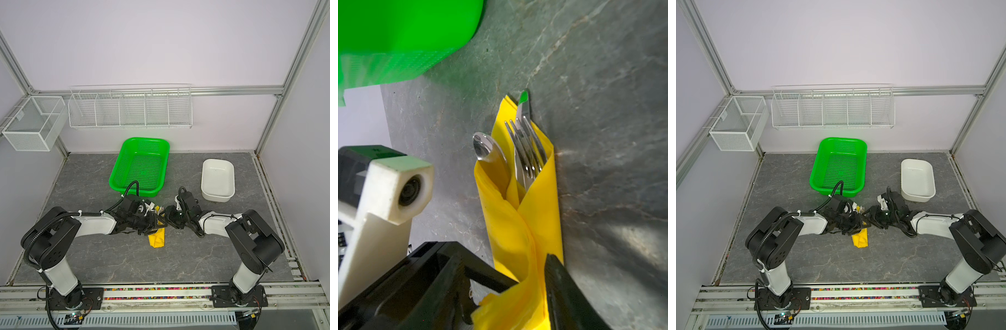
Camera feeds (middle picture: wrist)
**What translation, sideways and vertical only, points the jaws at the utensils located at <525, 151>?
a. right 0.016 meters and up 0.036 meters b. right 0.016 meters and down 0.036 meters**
a.

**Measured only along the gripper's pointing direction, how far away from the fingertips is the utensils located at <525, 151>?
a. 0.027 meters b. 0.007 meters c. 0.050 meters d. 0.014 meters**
c.

